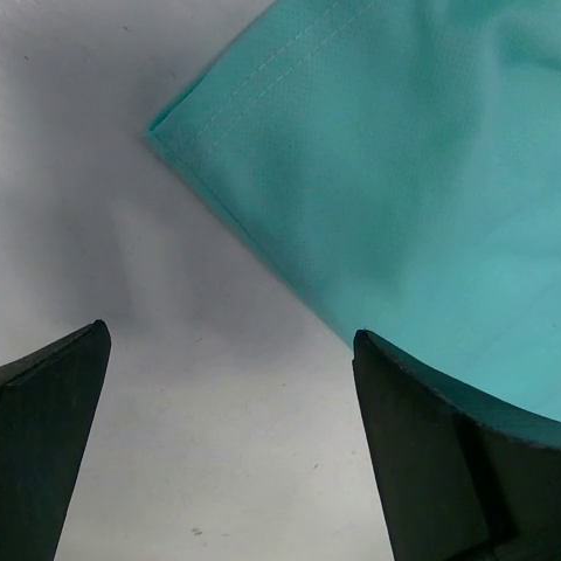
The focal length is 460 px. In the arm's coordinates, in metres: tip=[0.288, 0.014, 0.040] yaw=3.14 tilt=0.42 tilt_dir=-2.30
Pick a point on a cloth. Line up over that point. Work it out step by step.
Cloth: at (414, 157)
Where the gripper would land: (207, 284)
Error right in the picture ≈ 0.077 m
Error up in the picture ≈ 0.045 m
Picture right, in the arm's axes = (cos(yaw), sin(yaw)) = (cos(3.14), sin(3.14)) = (-1.000, 0.002)
Picture up, in the arm's axes = (-sin(yaw), cos(yaw)) = (-0.002, -1.000)
Move = error right × picture right + error up × picture up = 0.077 × (-1.000, 0.002) + 0.045 × (-0.002, -1.000) = (-0.077, -0.045) m
New position = tip + move = (0.288, 0.014) + (-0.077, -0.045) = (0.211, -0.031) m
Length of the move = √((-0.077)² + (-0.045)²) = 0.089 m
Already lined up (within 0.02 m)? 0.089 ≥ 0.02, so no
